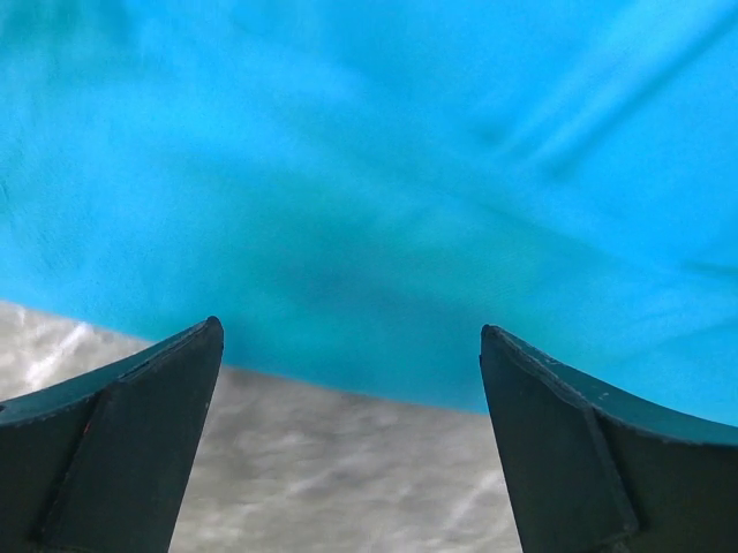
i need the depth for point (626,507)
6.5 cm.
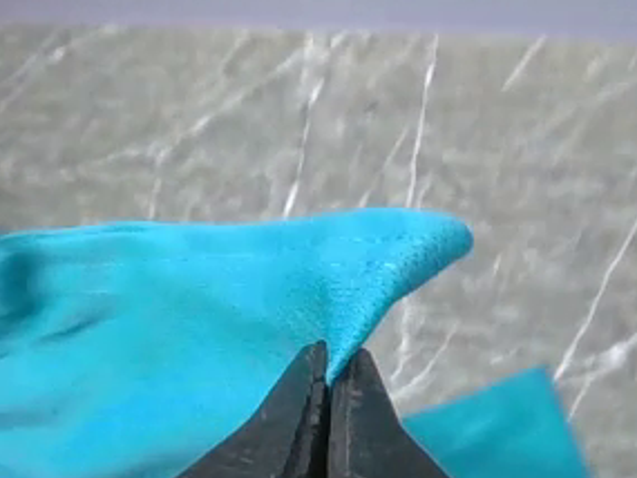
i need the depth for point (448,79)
72.3 cm.
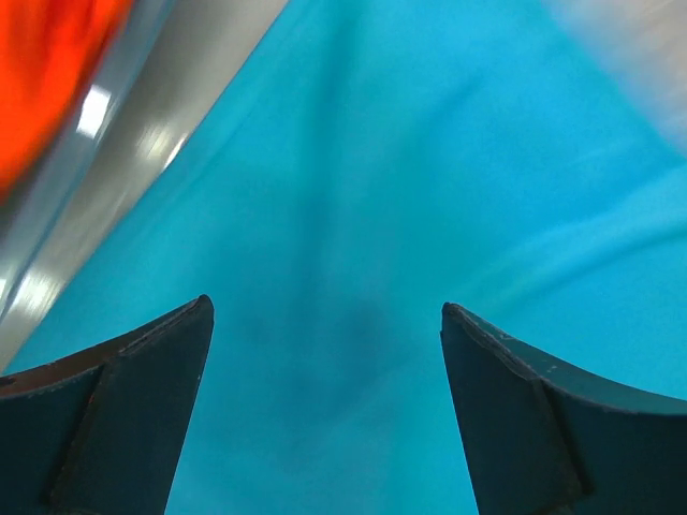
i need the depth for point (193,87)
21.4 cm.
